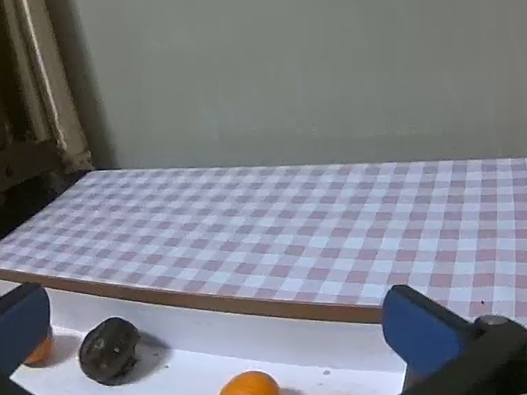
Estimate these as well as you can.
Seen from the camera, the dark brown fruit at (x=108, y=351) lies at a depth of 28.6 centimeters.
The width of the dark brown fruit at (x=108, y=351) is 3.3 centimeters.
